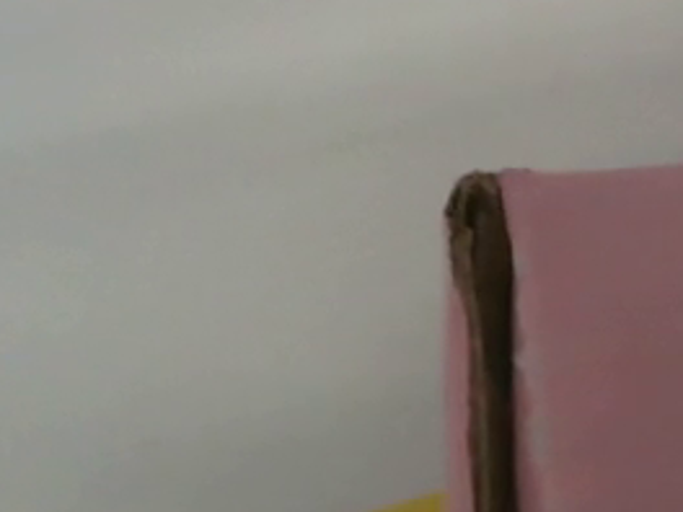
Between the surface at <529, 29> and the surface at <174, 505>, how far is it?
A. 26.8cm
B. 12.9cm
B. 12.9cm

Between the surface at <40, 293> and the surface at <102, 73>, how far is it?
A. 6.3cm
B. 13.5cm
A. 6.3cm

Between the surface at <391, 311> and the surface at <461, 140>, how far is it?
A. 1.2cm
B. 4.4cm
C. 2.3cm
B. 4.4cm

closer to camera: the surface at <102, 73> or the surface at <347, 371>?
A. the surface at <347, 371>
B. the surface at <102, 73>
A. the surface at <347, 371>

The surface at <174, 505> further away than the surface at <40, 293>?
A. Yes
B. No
B. No

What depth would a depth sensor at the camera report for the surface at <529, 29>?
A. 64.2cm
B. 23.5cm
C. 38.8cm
B. 23.5cm

